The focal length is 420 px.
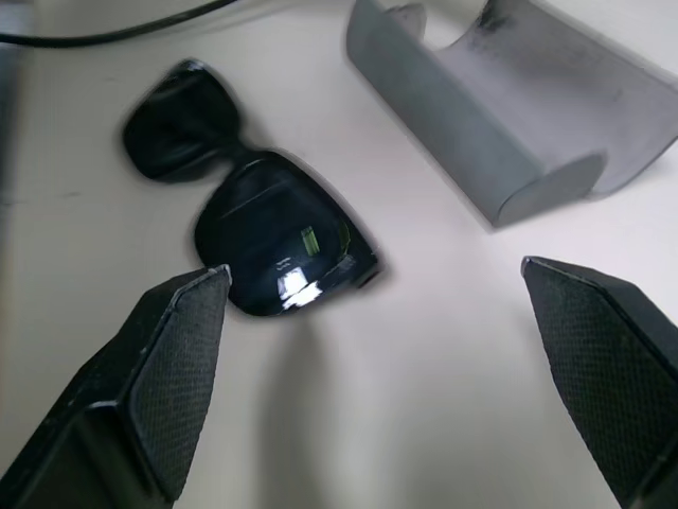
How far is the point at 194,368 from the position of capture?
7.7cm

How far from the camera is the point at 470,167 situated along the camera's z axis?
0.583ft

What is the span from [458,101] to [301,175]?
76 millimetres

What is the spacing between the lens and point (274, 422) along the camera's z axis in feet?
0.389

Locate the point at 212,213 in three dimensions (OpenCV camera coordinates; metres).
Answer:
(-0.046, -0.014, 0.155)

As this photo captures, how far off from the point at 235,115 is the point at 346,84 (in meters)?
0.075

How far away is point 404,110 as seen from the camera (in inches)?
8.12

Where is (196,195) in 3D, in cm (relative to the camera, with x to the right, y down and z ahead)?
(-5.7, -2.3, 16.9)

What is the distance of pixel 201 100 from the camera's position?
179mm

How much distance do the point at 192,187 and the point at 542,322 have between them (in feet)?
0.453

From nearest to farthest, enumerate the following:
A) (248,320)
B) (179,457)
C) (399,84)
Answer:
(179,457), (248,320), (399,84)

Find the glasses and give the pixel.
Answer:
(254, 211)

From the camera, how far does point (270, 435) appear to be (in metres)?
0.116

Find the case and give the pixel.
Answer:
[510, 116]

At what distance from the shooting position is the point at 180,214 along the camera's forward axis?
0.162m

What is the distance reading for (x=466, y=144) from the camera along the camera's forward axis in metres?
0.177

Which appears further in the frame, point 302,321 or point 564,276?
point 302,321

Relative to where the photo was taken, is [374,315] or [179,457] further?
[374,315]

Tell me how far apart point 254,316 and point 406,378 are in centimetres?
5.2
